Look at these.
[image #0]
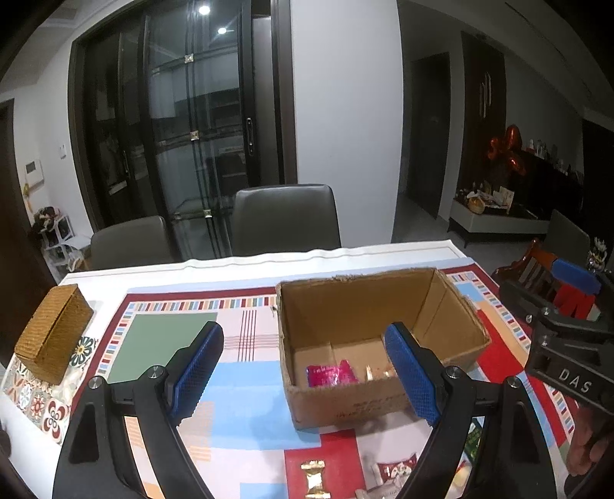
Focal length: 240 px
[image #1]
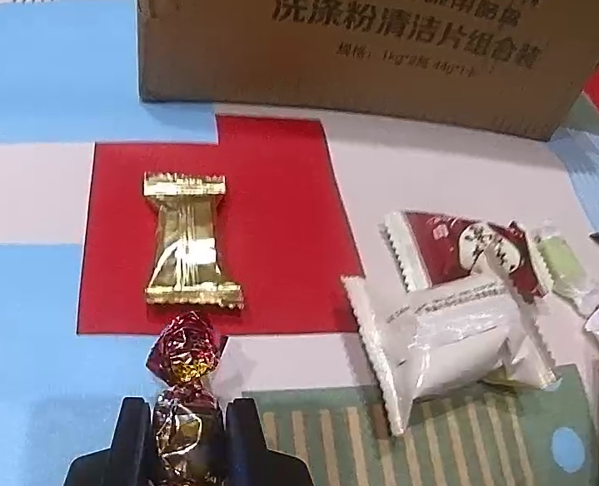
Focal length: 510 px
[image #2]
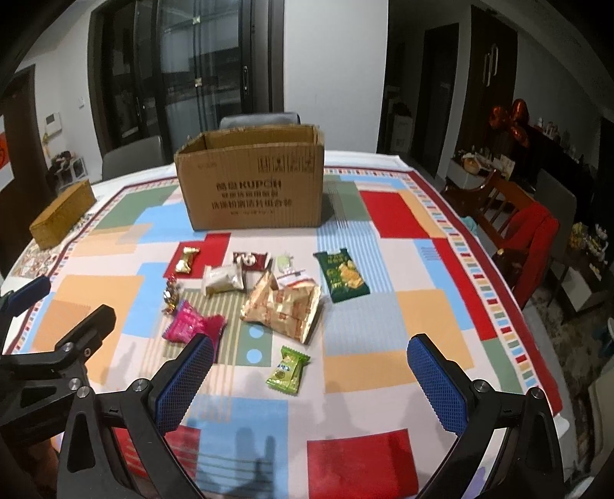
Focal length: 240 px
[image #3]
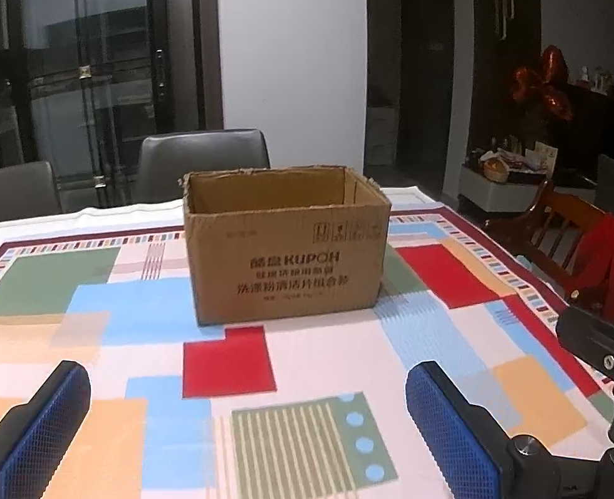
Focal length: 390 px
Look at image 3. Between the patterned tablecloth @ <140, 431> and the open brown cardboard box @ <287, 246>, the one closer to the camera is the patterned tablecloth.
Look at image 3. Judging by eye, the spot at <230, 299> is 440 mm from the camera.
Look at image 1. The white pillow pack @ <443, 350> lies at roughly 138 mm from the camera.
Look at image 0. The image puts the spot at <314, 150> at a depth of 1140 mm.
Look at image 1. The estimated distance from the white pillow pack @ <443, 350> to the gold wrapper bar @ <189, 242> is 84 mm.
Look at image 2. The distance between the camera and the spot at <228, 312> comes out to 277 mm.
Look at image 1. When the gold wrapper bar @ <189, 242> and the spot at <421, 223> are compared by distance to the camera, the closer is the gold wrapper bar @ <189, 242>.
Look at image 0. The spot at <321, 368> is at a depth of 301 mm.
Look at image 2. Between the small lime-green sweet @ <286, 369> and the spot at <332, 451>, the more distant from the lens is the small lime-green sweet @ <286, 369>.
